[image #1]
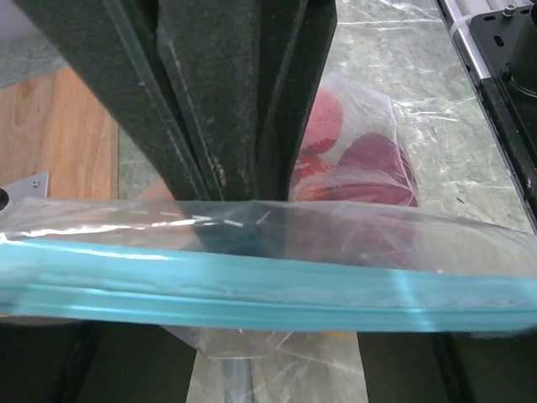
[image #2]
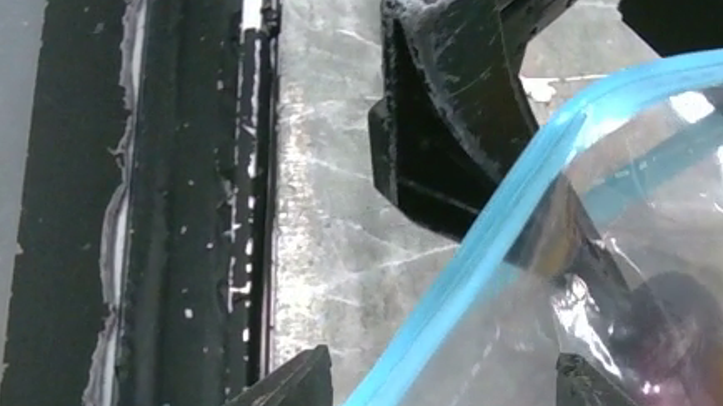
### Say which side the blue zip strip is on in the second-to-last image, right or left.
Left.

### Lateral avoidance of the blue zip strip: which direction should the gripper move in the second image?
Left.

